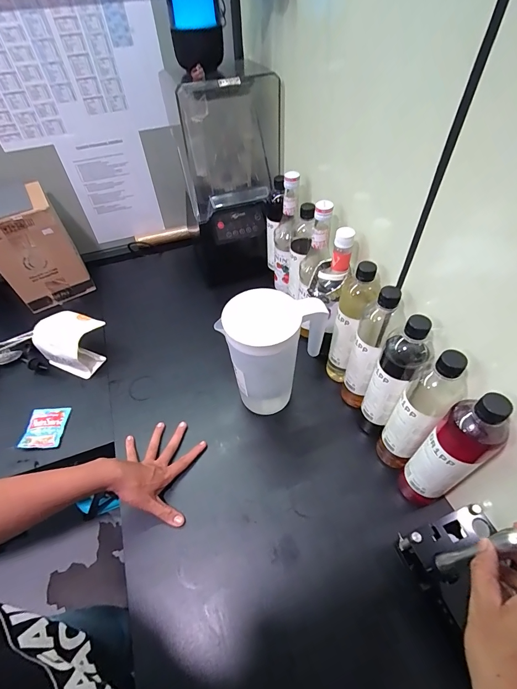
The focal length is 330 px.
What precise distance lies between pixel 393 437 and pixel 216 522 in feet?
1.060

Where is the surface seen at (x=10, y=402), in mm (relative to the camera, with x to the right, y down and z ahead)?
(-540, 127, 720)

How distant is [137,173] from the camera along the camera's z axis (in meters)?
0.970

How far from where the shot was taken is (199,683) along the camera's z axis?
43.0cm

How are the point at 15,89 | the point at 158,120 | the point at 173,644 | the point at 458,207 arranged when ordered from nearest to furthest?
the point at 173,644 < the point at 458,207 < the point at 15,89 < the point at 158,120

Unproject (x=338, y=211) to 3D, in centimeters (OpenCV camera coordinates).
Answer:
(15.2, -25.3, 63.1)

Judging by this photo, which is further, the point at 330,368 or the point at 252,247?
the point at 252,247

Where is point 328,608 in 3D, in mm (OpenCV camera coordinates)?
(100, 377, 474)

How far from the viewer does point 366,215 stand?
589mm

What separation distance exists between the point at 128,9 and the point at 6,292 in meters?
0.767

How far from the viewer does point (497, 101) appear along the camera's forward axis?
52.5 cm

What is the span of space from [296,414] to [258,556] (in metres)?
0.257

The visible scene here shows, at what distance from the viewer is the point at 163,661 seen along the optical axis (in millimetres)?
446

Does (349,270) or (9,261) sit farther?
(9,261)

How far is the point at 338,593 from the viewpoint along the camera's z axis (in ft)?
1.585

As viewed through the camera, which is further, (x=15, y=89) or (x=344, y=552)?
(x=15, y=89)

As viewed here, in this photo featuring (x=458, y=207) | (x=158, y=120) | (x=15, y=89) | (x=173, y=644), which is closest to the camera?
(x=173, y=644)

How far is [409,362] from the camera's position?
464 mm

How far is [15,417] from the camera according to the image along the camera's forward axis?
69.7 centimetres

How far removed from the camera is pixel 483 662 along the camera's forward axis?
0.270 metres

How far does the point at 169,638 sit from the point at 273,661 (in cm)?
14.5

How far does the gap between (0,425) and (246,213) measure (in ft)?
2.440

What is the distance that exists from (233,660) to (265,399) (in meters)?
0.375
